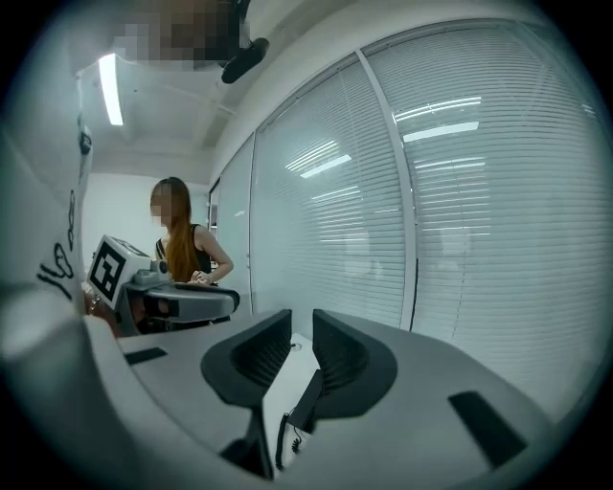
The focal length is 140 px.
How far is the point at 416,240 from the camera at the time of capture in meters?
0.39

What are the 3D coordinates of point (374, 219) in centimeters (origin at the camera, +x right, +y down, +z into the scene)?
(25.4, -8.2, 50.5)

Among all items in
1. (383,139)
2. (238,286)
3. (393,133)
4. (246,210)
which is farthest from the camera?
(238,286)

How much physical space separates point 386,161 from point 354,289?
20.35 inches

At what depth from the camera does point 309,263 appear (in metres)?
0.72

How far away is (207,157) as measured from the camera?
8.213 ft

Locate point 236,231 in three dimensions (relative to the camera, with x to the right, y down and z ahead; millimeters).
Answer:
(-700, -104, 1350)

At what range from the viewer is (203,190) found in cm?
248.7

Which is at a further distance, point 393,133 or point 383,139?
point 383,139

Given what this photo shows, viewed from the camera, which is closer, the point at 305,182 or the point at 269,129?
the point at 305,182

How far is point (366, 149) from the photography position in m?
0.51

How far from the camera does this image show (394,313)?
44.8cm

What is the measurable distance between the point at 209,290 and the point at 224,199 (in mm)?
1883

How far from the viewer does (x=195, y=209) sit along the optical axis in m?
2.44

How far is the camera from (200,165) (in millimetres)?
2441

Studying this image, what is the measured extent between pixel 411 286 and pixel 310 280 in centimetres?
45.5

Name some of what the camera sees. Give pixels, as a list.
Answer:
- phone (308,407)

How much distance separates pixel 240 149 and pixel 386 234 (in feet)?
5.64
